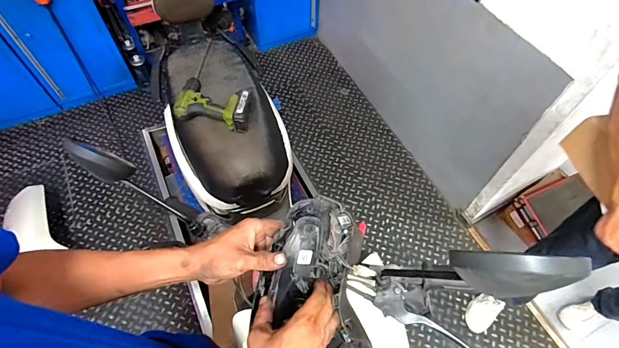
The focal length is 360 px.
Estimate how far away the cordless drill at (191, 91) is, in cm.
109.7
